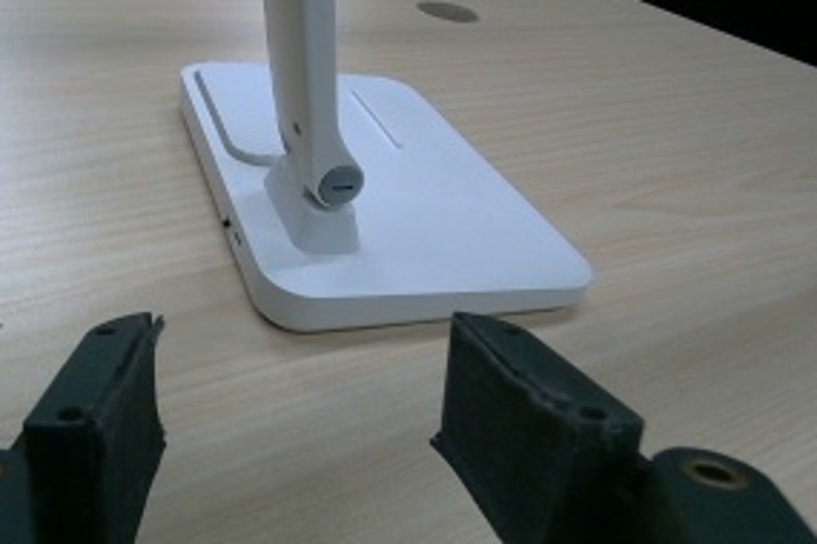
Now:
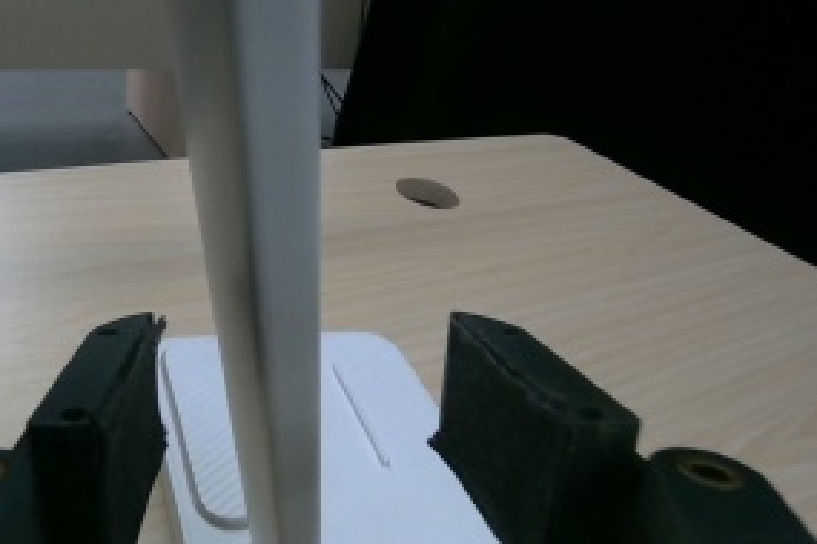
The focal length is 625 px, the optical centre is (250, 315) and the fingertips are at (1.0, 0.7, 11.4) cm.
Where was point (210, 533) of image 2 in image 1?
[241, 167]
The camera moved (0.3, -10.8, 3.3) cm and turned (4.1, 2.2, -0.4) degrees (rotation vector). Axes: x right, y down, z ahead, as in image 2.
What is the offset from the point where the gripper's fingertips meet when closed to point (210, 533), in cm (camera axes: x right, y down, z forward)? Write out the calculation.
Same point in image 1: (241, 167)
Lens distortion: small
Corrected for the turn = (241, 167) rotated by (-4.1, -2.2, 0.4) degrees = (218, 213)
Shift in y = 213 - 533 = -320 px
Pixels from centre = 213 - 315 = -102 px
Depth = (focal length · move down - pixels from centre · move ahead) / shift = (625 · (-10.8) - (-102) · 3.3) / (-320) = (-6750 - (-336.6)) / (-320) = -6413.4 / (-320) = 20.0 cm
Right of the camera = (x - centre x) · depth / focal length = (210 - 250) · 20.0 / 625 = -1.3 cm
Down from the camera = (y - centre y) · depth / focal length = (533 - 315) · 20.0 / 625 = 7.0 cm
From the fingertips = (right, down, depth) - fingertips = (-1.3, 7.0, 20.0) - (1.0, 0.7, 11.4) = (-2.3, 6.3, 8.6) cm
If I closed now, would that point be between the fingertips? no
